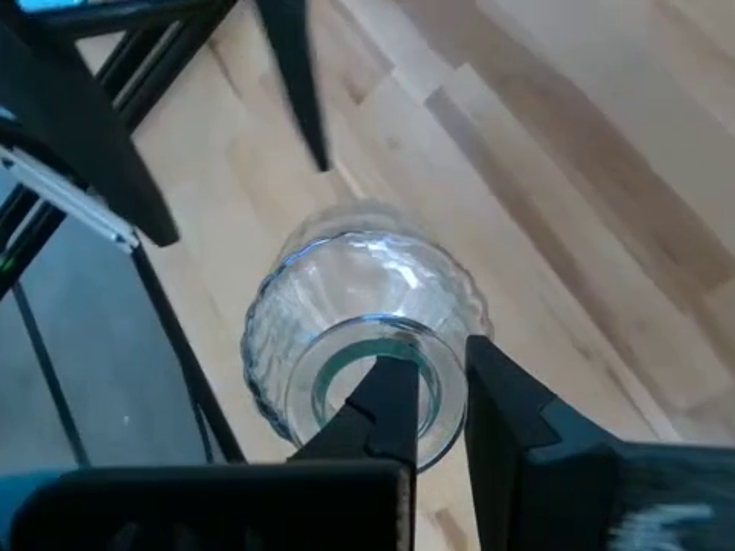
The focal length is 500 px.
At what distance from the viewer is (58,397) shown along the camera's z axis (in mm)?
2048

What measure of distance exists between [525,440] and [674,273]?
28.9 centimetres

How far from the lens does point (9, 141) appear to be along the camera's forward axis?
19.20 inches

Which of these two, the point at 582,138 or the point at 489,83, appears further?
the point at 489,83

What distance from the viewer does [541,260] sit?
0.337 metres

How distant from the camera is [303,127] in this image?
0.131 metres

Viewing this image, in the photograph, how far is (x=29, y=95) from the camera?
12.0 cm

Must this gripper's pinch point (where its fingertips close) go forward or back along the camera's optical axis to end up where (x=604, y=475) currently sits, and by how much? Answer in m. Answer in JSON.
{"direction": "back", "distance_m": 0.062}

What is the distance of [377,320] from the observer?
99 millimetres

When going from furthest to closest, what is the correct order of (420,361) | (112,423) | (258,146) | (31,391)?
(31,391) > (112,423) > (258,146) > (420,361)

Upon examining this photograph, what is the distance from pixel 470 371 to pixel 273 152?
0.400 metres

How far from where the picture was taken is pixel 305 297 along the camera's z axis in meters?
0.109

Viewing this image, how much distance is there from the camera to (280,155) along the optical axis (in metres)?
0.450

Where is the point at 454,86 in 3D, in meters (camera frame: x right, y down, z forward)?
(0.066, -0.143, 0.373)

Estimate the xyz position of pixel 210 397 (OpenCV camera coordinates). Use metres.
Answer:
(-0.149, 0.116, 0.479)

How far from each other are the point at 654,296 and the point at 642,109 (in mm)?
120

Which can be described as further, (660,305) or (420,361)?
(660,305)

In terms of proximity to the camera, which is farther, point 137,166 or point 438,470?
point 438,470

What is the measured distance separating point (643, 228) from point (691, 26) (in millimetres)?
128

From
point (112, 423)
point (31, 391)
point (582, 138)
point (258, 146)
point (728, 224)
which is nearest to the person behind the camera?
point (728, 224)

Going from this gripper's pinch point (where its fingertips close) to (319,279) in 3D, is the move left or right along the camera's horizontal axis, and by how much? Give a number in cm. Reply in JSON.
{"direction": "left", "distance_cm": 2.6}

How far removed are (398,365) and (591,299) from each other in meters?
0.270

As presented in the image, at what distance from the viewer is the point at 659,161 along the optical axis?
30.4 centimetres

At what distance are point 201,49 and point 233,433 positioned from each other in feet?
1.243

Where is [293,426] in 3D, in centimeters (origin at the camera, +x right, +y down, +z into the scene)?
(-1.5, 3.1, 10.4)

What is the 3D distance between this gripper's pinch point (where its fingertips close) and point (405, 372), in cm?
2.4

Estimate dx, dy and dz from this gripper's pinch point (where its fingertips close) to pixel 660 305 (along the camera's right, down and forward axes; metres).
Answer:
(0.168, 0.000, 0.192)
